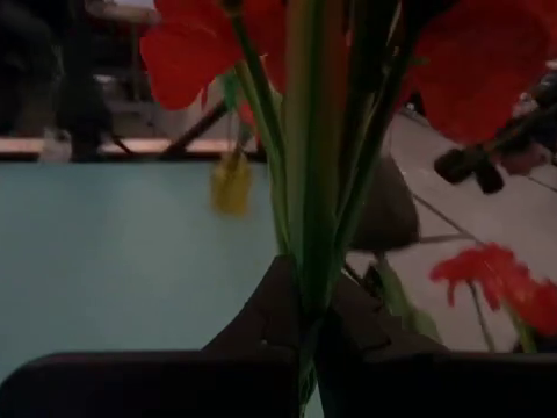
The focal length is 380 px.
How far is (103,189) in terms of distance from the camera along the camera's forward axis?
26.52 inches

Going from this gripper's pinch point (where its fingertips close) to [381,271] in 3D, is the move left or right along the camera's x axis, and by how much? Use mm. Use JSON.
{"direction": "right", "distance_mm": 129}

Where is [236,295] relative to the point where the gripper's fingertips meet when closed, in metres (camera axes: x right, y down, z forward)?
(-0.065, 0.095, 0.388)

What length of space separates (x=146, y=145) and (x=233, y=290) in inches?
18.58

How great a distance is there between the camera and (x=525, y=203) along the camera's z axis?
3.062 metres

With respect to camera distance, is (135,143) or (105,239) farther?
(135,143)

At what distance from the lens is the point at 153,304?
459mm

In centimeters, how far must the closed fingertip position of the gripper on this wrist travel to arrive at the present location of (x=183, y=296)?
40.3

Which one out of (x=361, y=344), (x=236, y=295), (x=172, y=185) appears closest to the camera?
(x=361, y=344)

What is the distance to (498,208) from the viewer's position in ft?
9.600

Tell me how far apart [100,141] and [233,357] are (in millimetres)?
777

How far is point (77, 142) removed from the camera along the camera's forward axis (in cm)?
69.9

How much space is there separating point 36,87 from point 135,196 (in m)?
0.410

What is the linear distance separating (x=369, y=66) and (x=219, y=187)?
60.3 centimetres

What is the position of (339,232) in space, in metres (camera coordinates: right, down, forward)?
(0.013, 0.005, 0.081)

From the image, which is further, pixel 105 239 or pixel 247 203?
pixel 247 203

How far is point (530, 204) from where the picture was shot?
3.055 m

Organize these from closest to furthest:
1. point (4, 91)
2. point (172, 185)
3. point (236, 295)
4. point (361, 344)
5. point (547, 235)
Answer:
1. point (361, 344)
2. point (4, 91)
3. point (236, 295)
4. point (172, 185)
5. point (547, 235)

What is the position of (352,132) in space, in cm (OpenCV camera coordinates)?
(1.5, -1.5, 7.6)

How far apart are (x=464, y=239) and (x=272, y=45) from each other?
2.660m

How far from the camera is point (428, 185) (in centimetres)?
313.2

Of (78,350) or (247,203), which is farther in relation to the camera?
(247,203)

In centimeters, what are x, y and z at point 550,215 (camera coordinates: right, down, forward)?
(211.7, 5.0, 292.1)

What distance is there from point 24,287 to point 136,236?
0.163 meters

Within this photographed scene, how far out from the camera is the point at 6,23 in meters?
0.235

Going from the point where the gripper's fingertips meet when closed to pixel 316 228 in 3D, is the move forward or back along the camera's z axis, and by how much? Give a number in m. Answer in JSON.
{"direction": "back", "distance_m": 0.030}

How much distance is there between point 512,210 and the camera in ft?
9.569
